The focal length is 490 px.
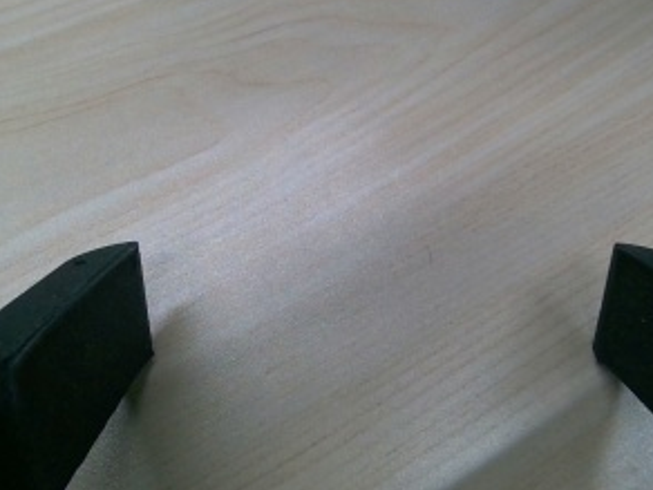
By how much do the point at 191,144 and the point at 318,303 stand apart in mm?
49

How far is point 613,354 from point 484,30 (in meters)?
0.09

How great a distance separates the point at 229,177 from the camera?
0.357 ft

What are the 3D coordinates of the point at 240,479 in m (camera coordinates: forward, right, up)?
(0.082, -0.015, -0.040)

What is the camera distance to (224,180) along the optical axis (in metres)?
0.11

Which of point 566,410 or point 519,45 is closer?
point 566,410

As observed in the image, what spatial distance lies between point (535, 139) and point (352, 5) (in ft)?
0.21

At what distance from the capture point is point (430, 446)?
8.5 cm

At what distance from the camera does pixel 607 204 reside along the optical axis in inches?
4.19

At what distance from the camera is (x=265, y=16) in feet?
0.43

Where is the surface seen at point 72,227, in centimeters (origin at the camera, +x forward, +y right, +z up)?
(10.2, -5.4, 0.4)

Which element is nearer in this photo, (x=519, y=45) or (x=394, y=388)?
(x=394, y=388)

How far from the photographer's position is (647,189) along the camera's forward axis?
10.8 cm

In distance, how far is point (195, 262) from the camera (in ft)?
0.33

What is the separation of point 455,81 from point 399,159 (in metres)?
0.03

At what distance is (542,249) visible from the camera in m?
0.10

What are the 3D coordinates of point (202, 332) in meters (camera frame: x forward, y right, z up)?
(0.092, -0.023, -0.016)

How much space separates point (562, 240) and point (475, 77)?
4.8cm

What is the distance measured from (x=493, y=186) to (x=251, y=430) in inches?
2.83

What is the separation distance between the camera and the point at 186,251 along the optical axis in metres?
0.10
